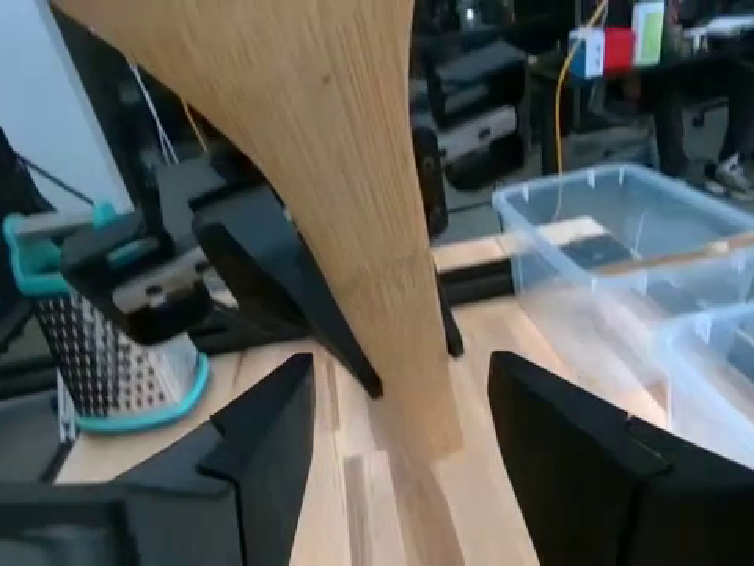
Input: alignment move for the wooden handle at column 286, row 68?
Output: Left 2.2 centimeters and up 5.9 centimeters
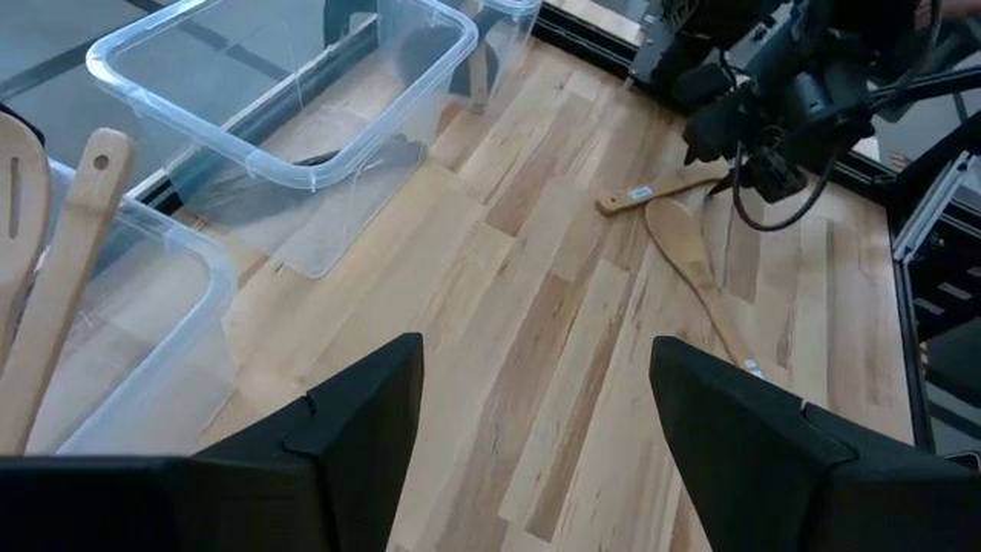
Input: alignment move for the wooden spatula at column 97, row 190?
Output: Left 21.7 centimeters and up 1.2 centimeters
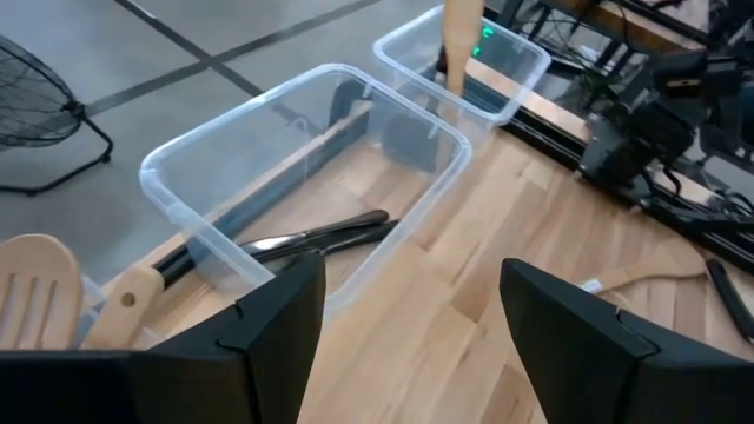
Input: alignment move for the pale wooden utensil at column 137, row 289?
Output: Left 14.1 centimeters and down 5.2 centimeters
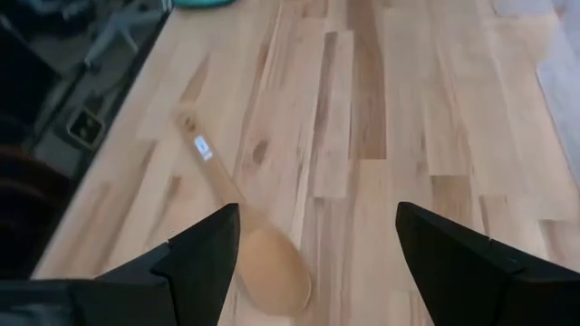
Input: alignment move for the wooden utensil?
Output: Left 3.3 centimeters and down 14.7 centimeters
